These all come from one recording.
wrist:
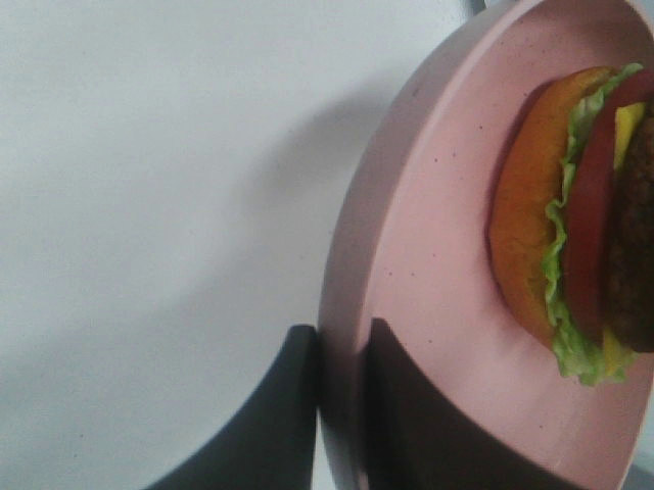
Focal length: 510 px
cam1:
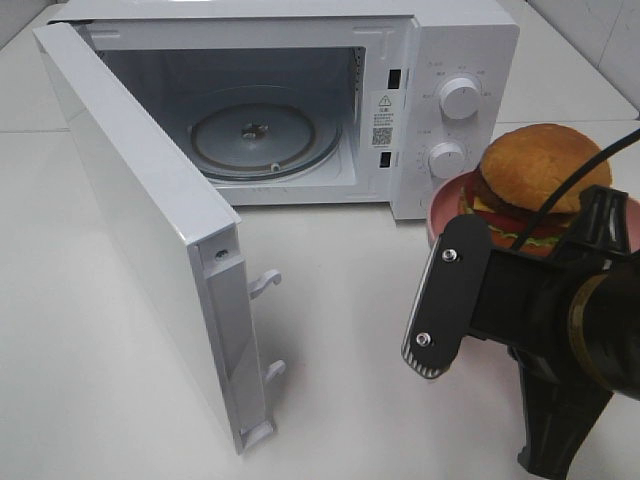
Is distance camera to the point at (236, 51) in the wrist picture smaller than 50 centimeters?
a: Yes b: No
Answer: a
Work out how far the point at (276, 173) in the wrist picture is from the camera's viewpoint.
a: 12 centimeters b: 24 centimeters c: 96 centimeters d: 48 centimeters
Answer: b
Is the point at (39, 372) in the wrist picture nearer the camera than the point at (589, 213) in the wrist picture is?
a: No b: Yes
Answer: a
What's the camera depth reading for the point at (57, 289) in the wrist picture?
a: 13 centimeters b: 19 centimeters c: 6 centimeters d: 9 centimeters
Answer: b
